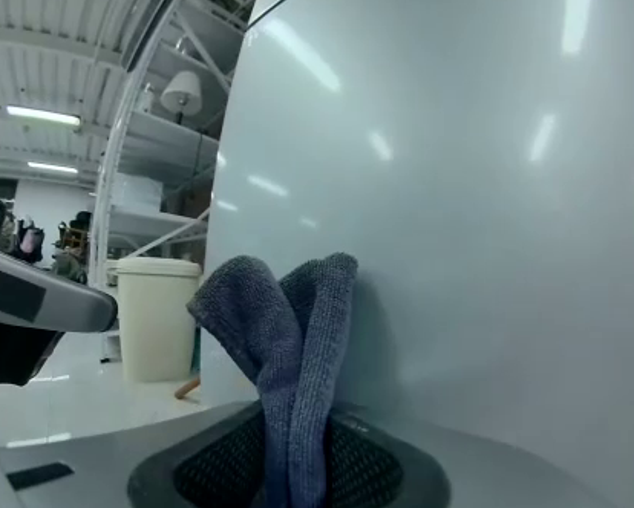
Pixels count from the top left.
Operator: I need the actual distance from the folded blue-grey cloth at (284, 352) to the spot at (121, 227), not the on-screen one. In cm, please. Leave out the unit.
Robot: 132.2
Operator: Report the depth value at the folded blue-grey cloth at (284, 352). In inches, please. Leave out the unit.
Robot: 3.4
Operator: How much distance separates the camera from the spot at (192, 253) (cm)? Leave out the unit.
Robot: 160.8
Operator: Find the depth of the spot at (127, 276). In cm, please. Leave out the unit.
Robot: 55.3
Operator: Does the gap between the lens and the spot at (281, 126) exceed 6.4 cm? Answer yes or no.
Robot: yes
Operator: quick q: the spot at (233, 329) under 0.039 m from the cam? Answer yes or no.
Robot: no
